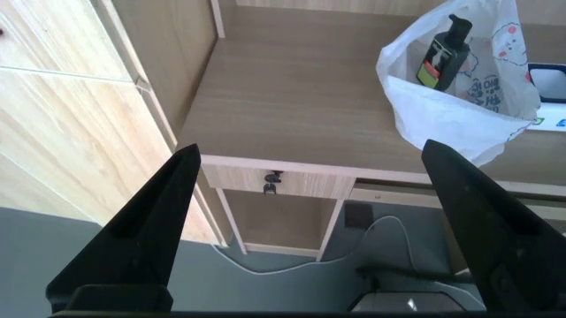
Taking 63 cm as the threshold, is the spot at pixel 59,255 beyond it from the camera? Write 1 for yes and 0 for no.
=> 1
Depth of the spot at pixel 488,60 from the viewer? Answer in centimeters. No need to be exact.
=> 55 cm
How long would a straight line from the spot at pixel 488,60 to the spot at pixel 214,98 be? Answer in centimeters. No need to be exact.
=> 52 cm
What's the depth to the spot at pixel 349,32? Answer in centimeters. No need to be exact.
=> 70 cm
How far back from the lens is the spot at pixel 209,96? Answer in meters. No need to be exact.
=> 0.57 m
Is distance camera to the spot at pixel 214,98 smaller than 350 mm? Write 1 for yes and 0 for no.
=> 0
